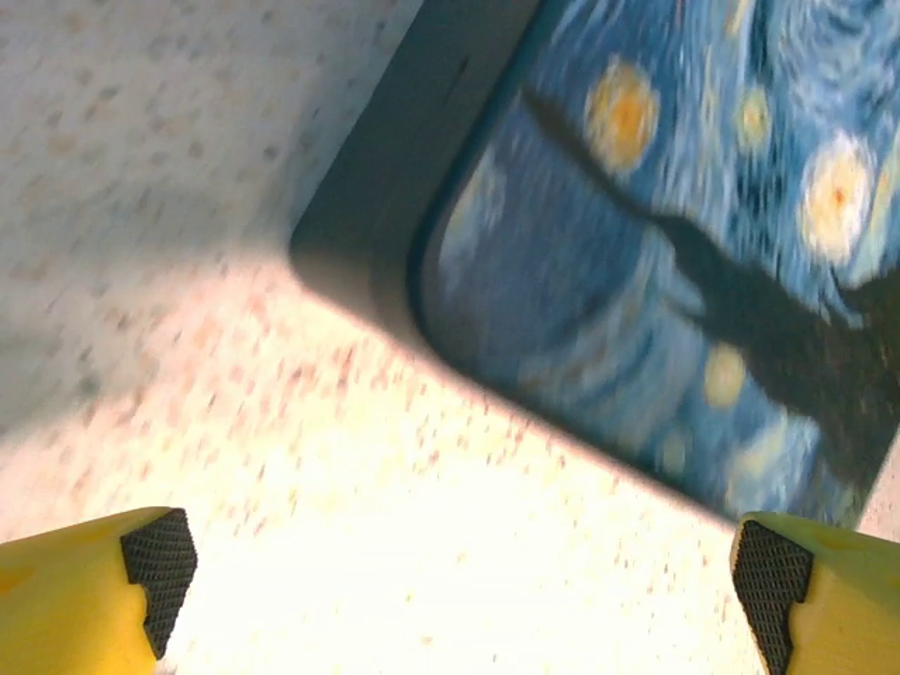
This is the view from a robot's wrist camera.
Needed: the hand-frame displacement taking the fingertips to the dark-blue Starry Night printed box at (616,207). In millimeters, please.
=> Right: 21mm, then up: 55mm, then forward: 6mm
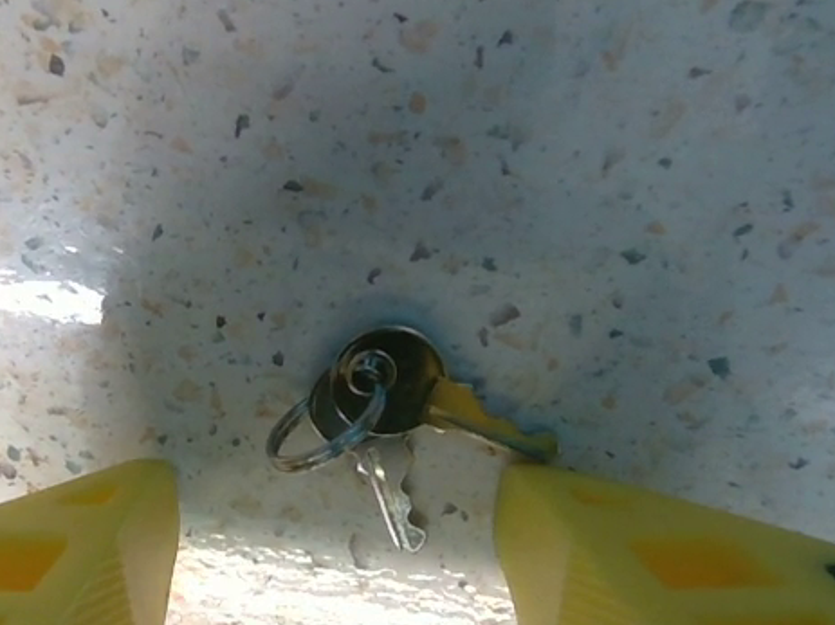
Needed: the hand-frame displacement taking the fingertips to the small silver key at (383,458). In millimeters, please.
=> Right: 5mm, then up: 5mm, then forward: 1mm
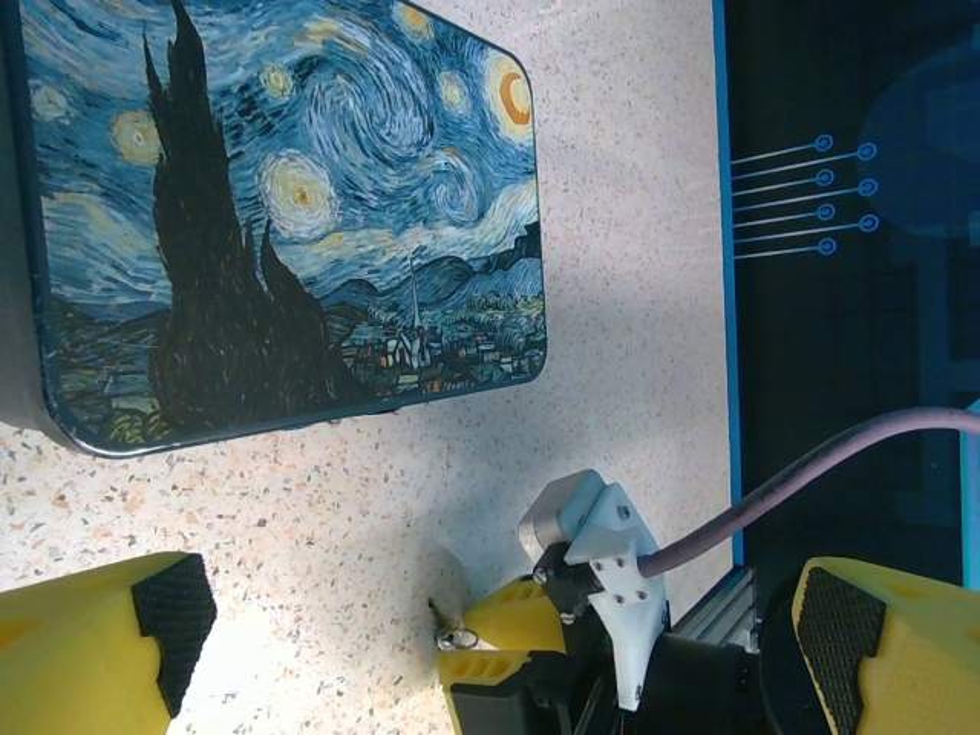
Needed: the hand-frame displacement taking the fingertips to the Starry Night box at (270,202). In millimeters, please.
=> Left: 59mm, then up: 41mm, then forward: 86mm
